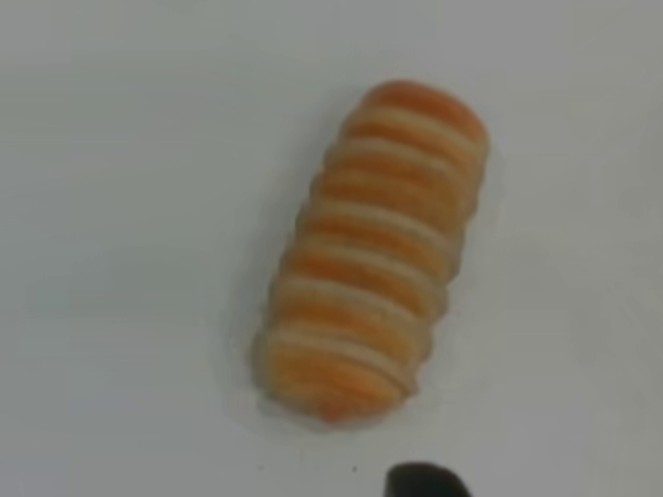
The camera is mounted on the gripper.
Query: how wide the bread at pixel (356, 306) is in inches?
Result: 2
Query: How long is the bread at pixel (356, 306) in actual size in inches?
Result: 5
